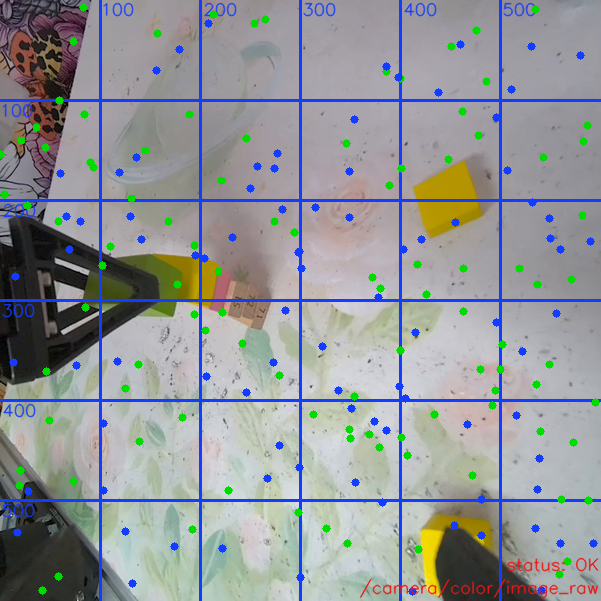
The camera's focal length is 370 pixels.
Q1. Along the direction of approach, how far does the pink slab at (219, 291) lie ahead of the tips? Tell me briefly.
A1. 7.6 inches.

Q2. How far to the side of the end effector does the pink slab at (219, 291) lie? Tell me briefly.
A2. 1.0 inches to the left or so.

